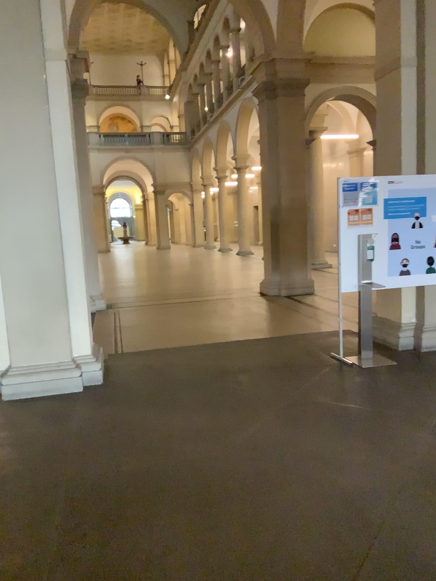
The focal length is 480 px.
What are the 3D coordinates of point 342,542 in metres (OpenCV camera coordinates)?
(0.59, 1.22, 2.28)

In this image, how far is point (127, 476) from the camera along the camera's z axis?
9.68ft

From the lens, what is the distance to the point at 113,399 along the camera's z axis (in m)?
4.30

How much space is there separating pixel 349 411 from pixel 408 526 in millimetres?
1423

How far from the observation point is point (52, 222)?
4.50m

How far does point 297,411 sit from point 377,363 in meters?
1.43

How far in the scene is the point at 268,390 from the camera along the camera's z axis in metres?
4.34

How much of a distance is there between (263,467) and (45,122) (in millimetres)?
3503

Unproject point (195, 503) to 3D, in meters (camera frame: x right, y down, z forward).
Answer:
(-0.12, 1.20, 2.65)

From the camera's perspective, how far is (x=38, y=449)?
338 centimetres

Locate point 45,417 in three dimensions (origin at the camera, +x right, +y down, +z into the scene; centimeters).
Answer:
(-140, 109, 394)

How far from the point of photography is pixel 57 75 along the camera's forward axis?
14.4ft

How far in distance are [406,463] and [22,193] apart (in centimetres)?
381

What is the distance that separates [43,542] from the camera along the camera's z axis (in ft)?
7.78

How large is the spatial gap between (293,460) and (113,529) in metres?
1.18

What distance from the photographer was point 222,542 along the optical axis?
232cm

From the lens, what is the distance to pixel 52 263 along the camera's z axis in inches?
179

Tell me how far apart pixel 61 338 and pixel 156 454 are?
1.90m
